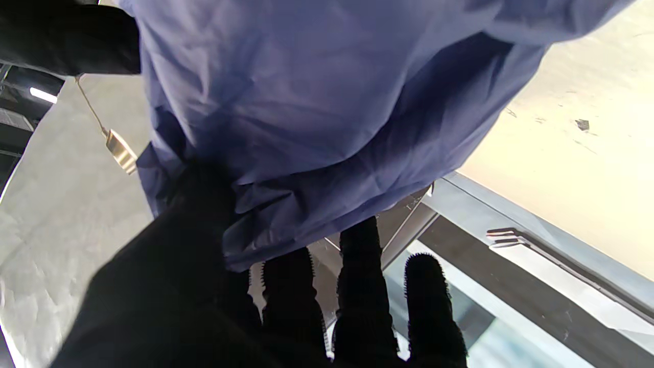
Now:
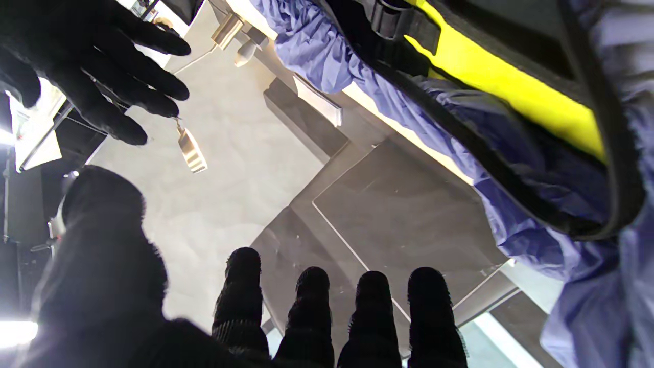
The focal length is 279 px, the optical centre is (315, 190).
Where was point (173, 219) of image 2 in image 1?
[117, 225]
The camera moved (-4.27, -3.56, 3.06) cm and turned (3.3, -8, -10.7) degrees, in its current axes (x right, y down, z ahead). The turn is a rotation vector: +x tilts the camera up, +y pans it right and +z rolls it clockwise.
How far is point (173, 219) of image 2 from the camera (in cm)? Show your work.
In image 1: (117, 225)
Lens distortion: small
With the camera's turn undone = (117, 225) rotated by (-3.3, 8, 10.7) degrees = (166, 207)
Disparity in y = 207 - 219 = -12 px
Pixels from centre = 207 - 190 = 17 px
Depth = (focal length · move down - pixels from centre · move ahead) / disparity = (279 · (-3.56) - 17 · 3.06) / (-12) = (-993.24 - 52.02) / (-12) = -1045.26 / (-12) = 87.1 cm
